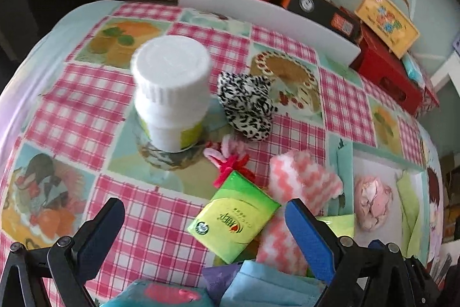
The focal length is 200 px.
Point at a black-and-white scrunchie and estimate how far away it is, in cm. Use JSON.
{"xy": [244, 95], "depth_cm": 18.7}
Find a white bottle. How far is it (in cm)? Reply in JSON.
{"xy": [171, 68], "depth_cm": 10.7}
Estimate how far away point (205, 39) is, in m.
0.26
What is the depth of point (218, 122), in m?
0.21
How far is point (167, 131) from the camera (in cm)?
14.3
